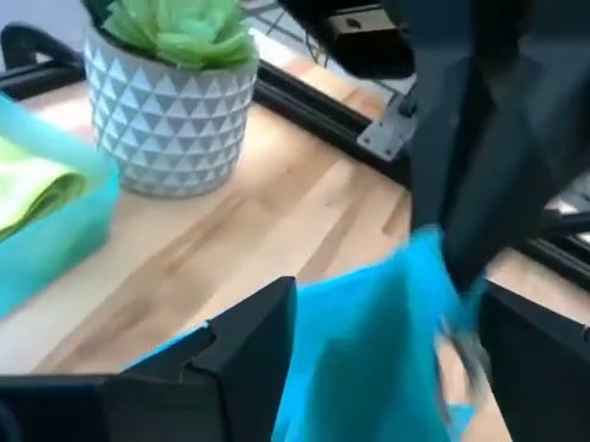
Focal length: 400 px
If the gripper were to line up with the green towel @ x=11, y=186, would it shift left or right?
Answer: left
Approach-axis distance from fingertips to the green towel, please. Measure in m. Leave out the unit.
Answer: 0.170
